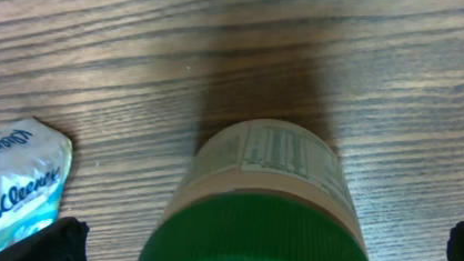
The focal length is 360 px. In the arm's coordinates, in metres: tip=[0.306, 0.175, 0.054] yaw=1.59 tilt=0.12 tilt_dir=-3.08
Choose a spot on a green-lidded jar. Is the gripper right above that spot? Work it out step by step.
Green-lidded jar: at (253, 246)
Going straight down, the gripper lands at: (277, 144)
Error right in the picture ≈ -0.005 m
Error up in the picture ≈ 0.012 m (measured parallel to the ground, though from here the point appears below the landing spot)
Picture right, in the arm's axes = (cos(yaw), sin(yaw)) = (cos(1.59), sin(1.59)) = (-0.019, 1.000)
Picture up, in the arm's axes = (-sin(yaw), cos(yaw)) = (-1.000, -0.019)
Move = error right · picture right + error up · picture up = -0.005 · (-0.019, 1.000) + 0.012 · (-1.000, -0.019) = (-0.012, -0.005) m
New position = tip + move = (0.306, 0.175) + (-0.012, -0.005) = (0.294, 0.170) m
Length of the move = √((-0.012)² + (-0.005)²) = 0.013 m
Lined up (within 0.02 m)? 0.013 < 0.02, so yes
